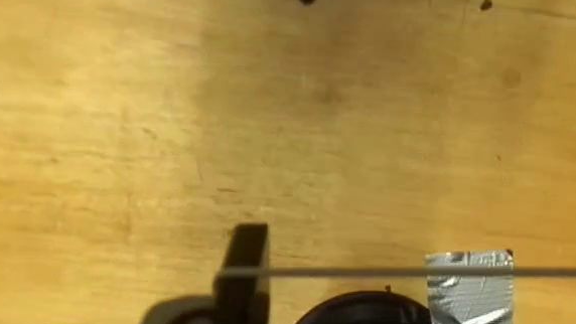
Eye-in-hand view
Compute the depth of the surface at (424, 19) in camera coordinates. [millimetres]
Approximately 368 millimetres.

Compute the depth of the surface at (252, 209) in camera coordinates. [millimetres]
Approximately 400 millimetres.

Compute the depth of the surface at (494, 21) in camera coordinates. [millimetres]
Approximately 367 millimetres.

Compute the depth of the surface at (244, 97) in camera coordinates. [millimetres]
Approximately 382 millimetres.

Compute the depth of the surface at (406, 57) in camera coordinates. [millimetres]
Approximately 374 millimetres.

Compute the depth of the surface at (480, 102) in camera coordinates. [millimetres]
Approximately 380 millimetres.

